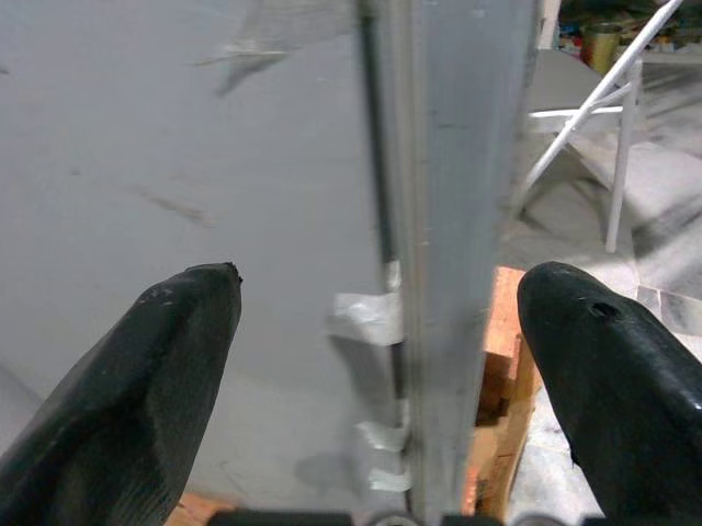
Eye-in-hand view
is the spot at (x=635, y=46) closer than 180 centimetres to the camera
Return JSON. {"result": true}
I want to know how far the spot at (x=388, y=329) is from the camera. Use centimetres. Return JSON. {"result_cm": 21.3}
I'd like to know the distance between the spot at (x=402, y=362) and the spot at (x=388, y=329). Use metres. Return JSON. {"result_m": 0.028}
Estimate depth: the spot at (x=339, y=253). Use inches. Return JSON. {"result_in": 7.3}
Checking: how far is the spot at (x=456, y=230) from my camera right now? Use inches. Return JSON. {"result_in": 6.3}
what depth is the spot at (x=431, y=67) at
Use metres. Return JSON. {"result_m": 0.120}
